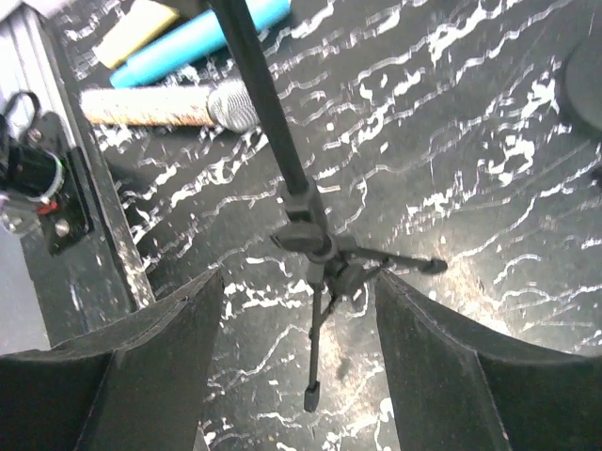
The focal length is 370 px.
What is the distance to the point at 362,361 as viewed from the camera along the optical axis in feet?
1.062

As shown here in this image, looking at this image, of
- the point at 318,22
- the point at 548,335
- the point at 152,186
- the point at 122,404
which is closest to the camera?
the point at 122,404

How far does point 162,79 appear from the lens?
454 mm

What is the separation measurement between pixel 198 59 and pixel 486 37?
31.6 centimetres

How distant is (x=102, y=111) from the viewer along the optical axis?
43.2cm

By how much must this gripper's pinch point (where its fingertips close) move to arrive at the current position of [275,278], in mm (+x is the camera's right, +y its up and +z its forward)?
(-24, -29, 214)

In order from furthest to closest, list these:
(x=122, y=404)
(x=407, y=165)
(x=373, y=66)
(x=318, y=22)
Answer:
(x=318, y=22) → (x=373, y=66) → (x=407, y=165) → (x=122, y=404)

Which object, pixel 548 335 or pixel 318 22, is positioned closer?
pixel 548 335

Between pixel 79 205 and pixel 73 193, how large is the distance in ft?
0.066

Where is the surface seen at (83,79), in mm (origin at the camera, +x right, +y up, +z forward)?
(-300, 206, 502)

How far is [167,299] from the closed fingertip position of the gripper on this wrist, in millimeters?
55

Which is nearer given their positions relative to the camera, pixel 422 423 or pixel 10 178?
pixel 422 423

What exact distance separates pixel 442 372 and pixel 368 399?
26.8 cm

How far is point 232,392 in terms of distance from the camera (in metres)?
0.357

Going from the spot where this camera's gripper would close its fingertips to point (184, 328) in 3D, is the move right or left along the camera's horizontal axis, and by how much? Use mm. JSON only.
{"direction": "left", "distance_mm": 30}

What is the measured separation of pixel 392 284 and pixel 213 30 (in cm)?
38.9

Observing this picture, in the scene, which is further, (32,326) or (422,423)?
(32,326)

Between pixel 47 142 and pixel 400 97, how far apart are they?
1.505 ft

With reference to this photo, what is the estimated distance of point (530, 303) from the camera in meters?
0.291

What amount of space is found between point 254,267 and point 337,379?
13.2 cm

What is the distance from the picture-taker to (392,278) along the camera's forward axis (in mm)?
130

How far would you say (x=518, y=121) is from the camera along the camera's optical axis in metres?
0.317

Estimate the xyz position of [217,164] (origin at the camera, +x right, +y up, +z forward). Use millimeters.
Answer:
(-92, 71, 407)

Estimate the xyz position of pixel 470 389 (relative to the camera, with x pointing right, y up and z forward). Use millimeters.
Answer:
(30, -29, 65)

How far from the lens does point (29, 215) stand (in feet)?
1.598

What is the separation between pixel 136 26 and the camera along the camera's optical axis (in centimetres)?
45.1

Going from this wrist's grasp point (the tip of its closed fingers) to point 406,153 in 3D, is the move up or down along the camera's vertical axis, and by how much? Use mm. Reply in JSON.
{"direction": "up", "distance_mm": 90}
